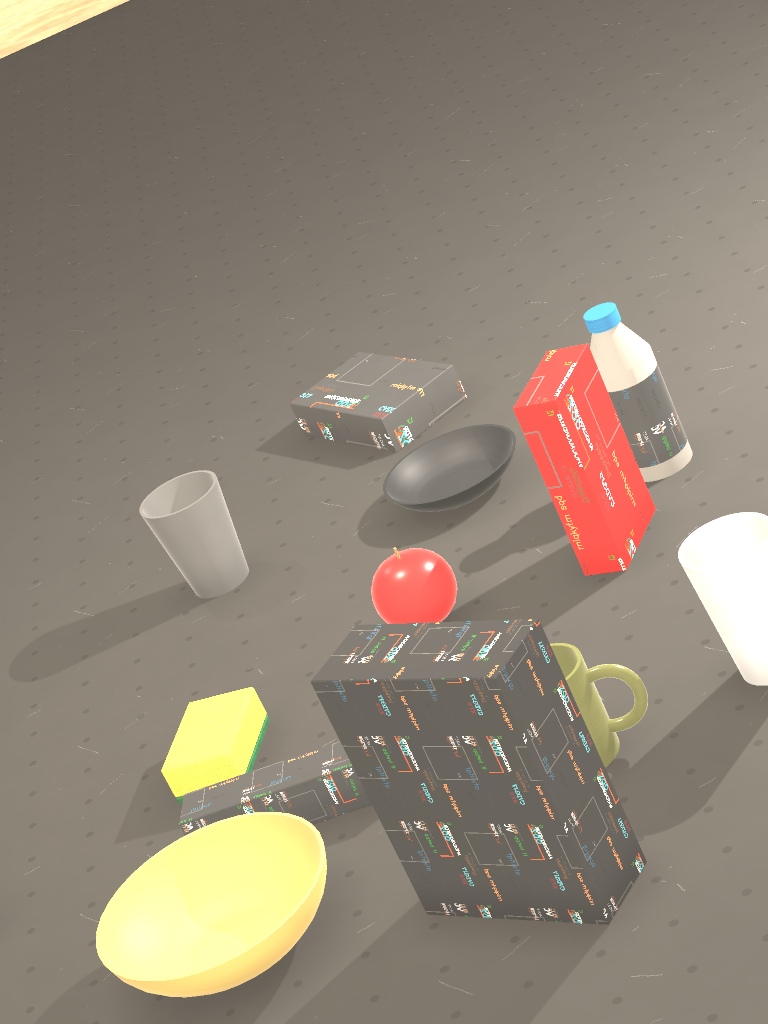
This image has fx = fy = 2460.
The Euclidean distance from the bowl located at (215, 906) to pixel (704, 758) measures 0.39 meters.
Going straight from the sponge located at (215, 741) to the box located at (585, 459) covers 0.38 meters.
From the lens, the bowl located at (215, 906) is about 1.85 meters away.
The box located at (585, 459) is at a depth of 2.01 meters.
The sponge located at (215, 741) lies at roughly 2.01 meters from the camera.
Between pixel (704, 758) and pixel (577, 294), the greater distance from the camera belongs to pixel (577, 294).
Pixel (190, 564) lies at roughly 2.30 meters from the camera.
